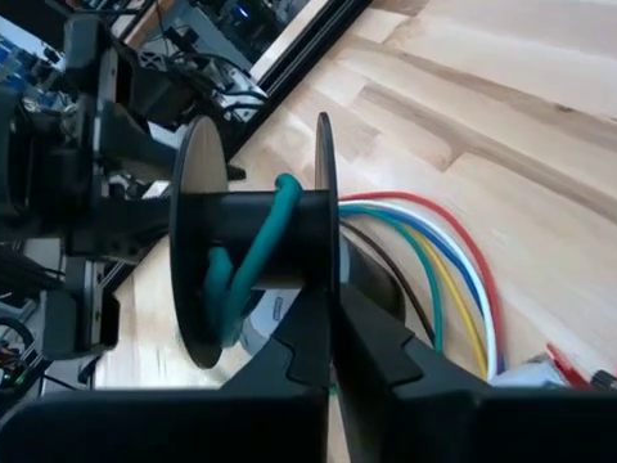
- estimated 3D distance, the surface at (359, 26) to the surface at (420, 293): 416 mm
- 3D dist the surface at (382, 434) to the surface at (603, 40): 367 mm
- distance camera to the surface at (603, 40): 314 mm
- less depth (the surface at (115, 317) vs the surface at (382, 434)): the surface at (382, 434)
